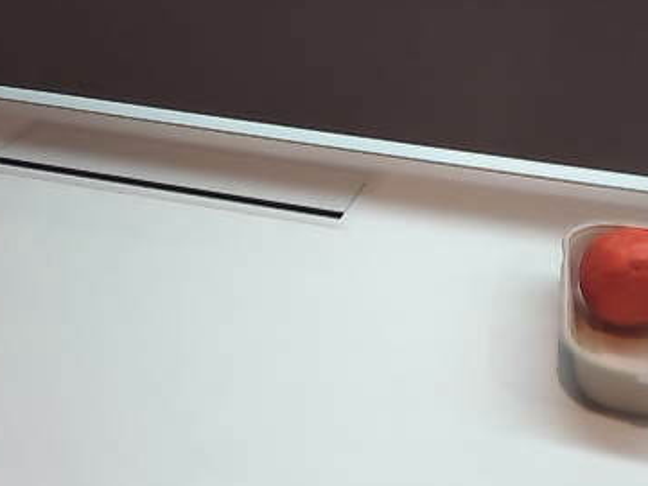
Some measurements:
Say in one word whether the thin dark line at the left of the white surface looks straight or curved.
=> Straight
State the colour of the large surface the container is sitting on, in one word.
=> White
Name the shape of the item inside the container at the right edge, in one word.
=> Round
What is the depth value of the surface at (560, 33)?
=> approximately 691 mm
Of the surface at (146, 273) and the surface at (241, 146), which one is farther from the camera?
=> the surface at (241, 146)
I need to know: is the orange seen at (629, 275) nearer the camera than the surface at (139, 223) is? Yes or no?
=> yes
